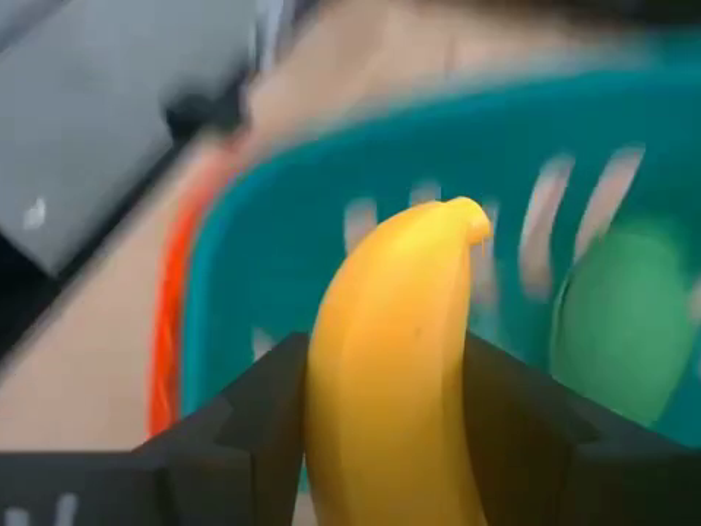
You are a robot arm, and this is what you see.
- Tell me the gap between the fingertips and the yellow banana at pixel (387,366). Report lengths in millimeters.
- 22 mm.
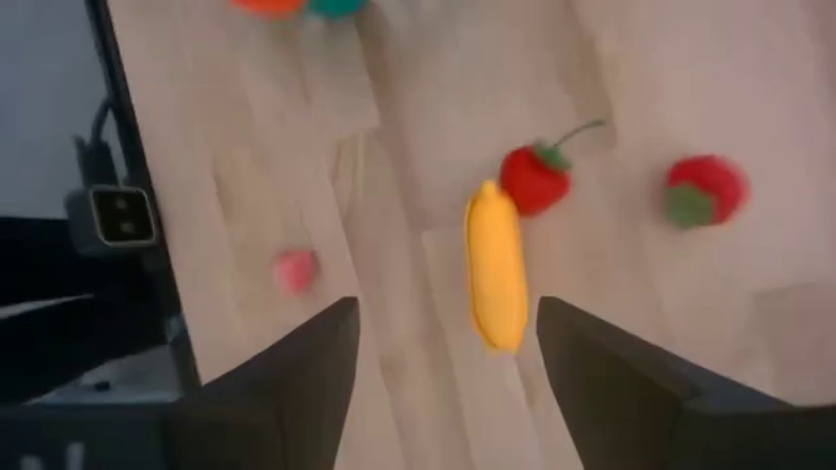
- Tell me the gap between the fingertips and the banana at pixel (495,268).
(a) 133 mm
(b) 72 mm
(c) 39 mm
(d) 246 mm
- a
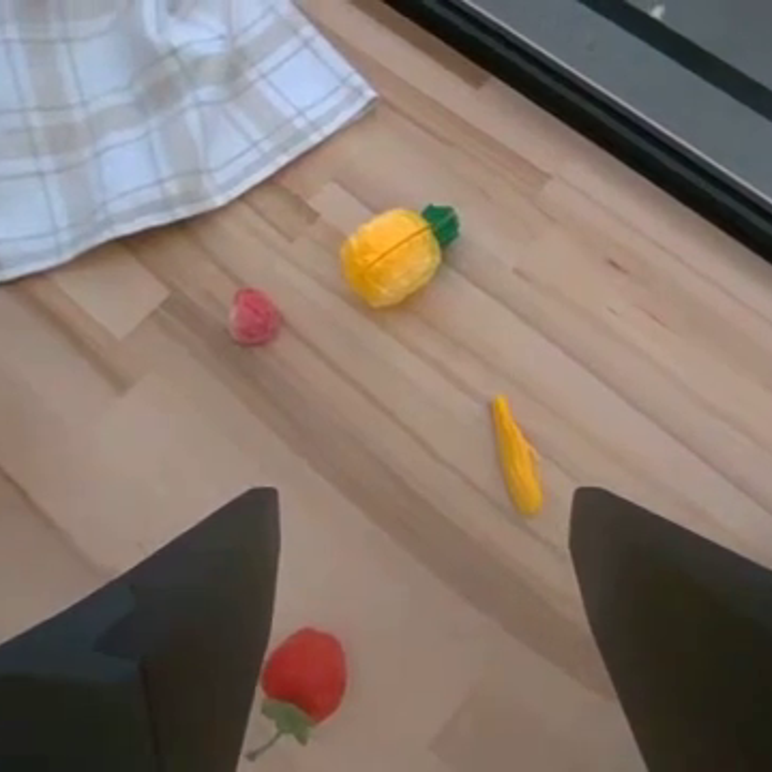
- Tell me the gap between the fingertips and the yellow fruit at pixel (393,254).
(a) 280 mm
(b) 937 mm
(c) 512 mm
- a
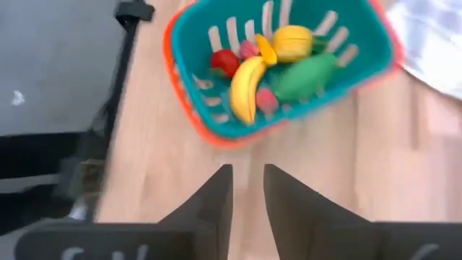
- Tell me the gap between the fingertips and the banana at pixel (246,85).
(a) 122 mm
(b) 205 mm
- b
